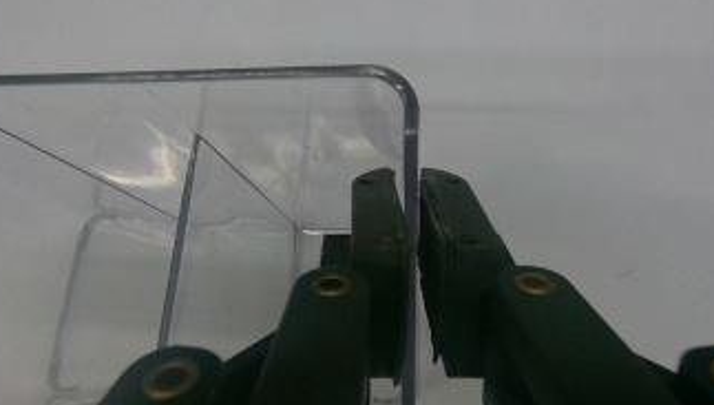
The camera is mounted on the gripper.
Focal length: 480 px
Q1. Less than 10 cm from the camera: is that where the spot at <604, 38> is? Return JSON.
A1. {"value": false}

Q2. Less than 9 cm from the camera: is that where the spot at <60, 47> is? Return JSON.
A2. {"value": false}

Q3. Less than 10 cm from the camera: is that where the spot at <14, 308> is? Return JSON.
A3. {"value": false}

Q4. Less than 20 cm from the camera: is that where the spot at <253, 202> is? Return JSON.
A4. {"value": true}

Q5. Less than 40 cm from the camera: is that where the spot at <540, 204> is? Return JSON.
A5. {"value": true}

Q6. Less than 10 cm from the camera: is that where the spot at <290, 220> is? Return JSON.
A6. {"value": false}

